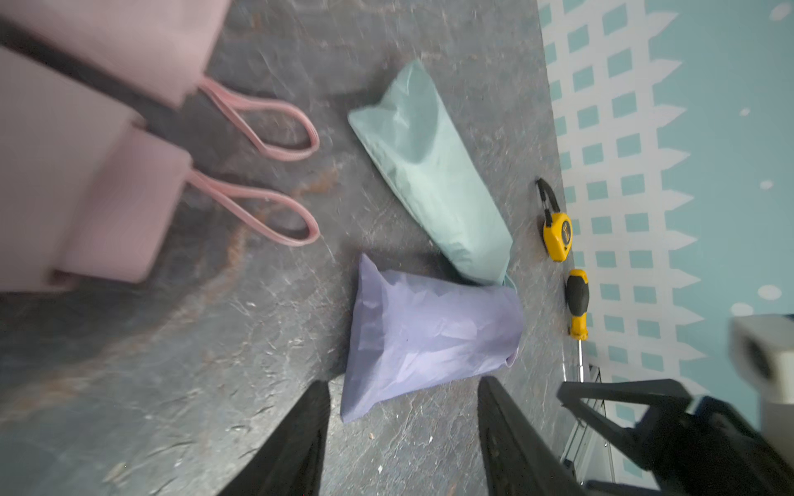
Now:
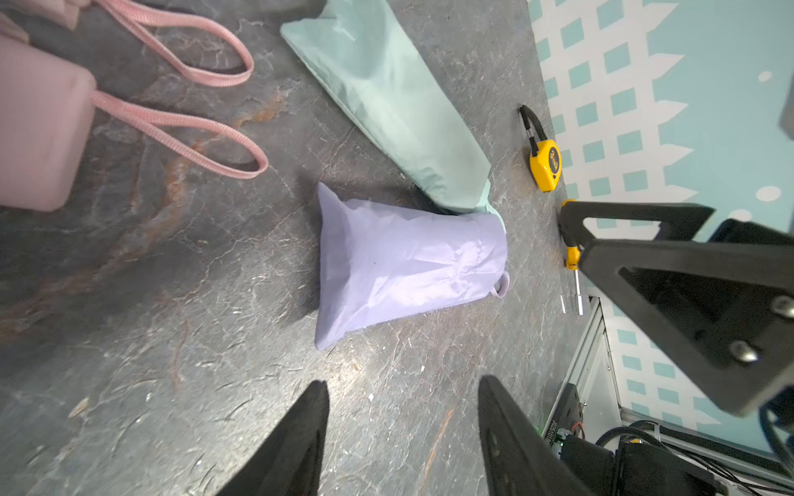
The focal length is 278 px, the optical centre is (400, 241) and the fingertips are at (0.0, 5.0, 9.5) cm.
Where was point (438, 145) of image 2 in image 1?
[470, 223]
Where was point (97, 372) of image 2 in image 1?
[137, 435]
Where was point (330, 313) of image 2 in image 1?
[360, 386]
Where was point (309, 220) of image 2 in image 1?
[345, 284]
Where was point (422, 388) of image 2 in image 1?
[429, 461]
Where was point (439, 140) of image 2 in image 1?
[471, 218]
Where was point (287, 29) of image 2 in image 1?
[354, 116]
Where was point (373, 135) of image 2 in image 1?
[413, 210]
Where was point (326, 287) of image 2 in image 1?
[356, 357]
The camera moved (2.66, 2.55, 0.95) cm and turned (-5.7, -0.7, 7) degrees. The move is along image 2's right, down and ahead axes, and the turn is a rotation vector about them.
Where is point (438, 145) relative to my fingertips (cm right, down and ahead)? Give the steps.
Same point in image 1: (470, 223)
Lens distortion: small, but non-square pixels can throw off triangulation
Depth by eye ~ 21.2 cm
Right of the camera ~ 2.9 cm
Down from the camera ~ -6.9 cm
From the fingertips = (right, down, depth) - fingertips = (2.9, -6.9, 21.2) - (0.0, 5.0, 9.5) = (2.9, -11.9, 11.7) cm
Between the fingers? no
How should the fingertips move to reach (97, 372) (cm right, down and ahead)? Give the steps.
Same point in image 1: (137, 435)
Lens distortion: small
Corrected for the turn = (137, 435) rotated by (5.7, 0.7, -7) degrees = (182, 422)
Parallax in x = 182 - 97 = 85 px
Pixels from centre = 182 - 400 = -218 px
Depth = (focal length * move right - pixels from centre * move ahead) / parallax = (278 * 2.66 - (-218) * 0.95) / 85 = (739.48 - (-207.1)) / 85 = 946.58 / 85 = 11.1 cm
Right of the camera ~ -12.1 cm
Down from the camera ~ 4.9 cm
From the fingertips = (right, down, depth) - fingertips = (-12.1, 4.9, 11.1) - (0.0, 5.0, 9.5) = (-12.1, -0.1, 1.6) cm
Between the fingers? no
